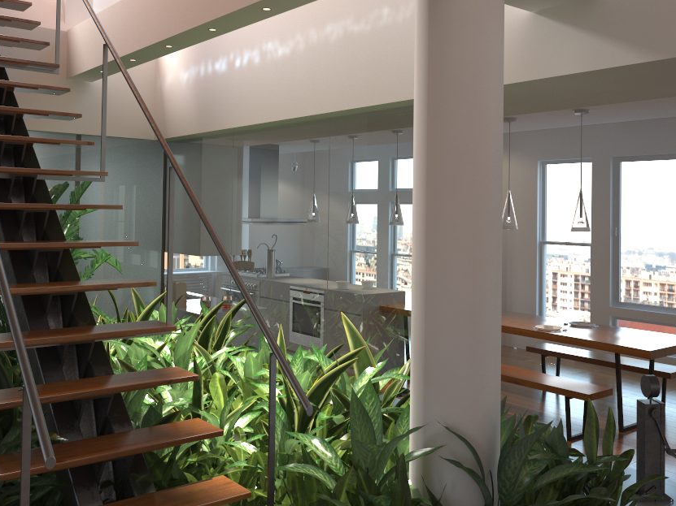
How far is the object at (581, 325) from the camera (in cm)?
630.7
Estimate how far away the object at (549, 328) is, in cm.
607.9
